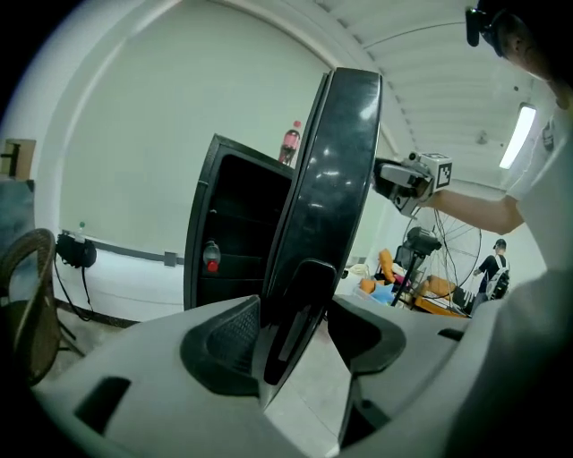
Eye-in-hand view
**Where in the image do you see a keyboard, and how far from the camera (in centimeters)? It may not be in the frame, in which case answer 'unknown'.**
unknown

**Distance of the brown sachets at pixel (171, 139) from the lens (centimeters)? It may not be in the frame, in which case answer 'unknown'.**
unknown

**Need the closer of the dark handle at pixel (300, 296) and the spot at pixel (375, 203) to the camera. It may not be in the frame, in which case answer 'unknown'.**
It's the dark handle at pixel (300, 296).

**Depth difference? the spot at pixel (348, 290) vs. the spot at pixel (342, 164). Measure in centimeters.**
Depth difference is 151.1 cm.

